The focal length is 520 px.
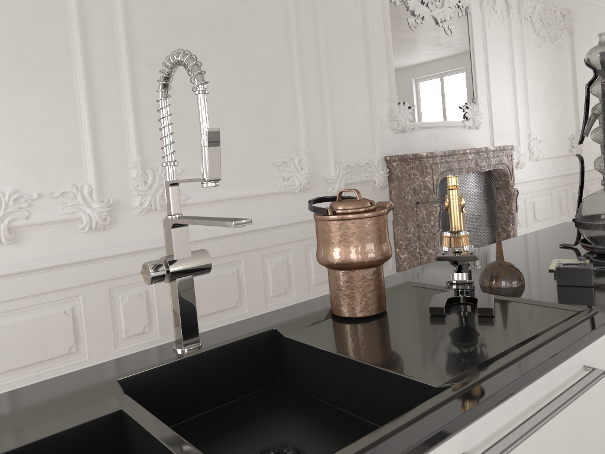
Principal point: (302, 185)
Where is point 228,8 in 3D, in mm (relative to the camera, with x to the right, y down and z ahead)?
(-553, -1318, 3898)

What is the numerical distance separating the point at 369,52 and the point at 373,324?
13.3 ft

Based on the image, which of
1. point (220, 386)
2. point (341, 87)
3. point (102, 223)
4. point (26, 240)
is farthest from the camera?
point (341, 87)

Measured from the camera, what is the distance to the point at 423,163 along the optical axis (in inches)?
182

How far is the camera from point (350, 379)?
95 centimetres

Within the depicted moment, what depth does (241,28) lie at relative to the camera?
3.97m

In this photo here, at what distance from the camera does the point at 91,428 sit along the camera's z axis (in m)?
0.79

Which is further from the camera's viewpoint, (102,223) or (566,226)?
(102,223)

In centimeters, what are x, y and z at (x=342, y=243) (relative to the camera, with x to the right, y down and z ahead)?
(9, 13, 113)

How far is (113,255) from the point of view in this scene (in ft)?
10.7

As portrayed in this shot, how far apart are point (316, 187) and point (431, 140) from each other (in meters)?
1.63

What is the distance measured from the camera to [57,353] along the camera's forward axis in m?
3.07

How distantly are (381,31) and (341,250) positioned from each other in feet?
13.8

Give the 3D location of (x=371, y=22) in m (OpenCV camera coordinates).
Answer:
(0.65, -1.52, 4.88)

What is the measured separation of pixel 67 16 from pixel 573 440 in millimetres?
3311

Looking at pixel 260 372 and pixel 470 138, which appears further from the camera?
pixel 470 138

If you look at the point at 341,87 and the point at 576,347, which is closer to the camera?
the point at 576,347

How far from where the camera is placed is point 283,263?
4142 mm

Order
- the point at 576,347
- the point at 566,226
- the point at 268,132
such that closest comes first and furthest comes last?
the point at 576,347 → the point at 566,226 → the point at 268,132

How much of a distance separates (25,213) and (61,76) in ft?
2.75

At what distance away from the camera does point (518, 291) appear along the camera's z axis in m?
1.24

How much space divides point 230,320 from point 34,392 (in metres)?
3.00

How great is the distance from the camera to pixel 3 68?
9.69 feet
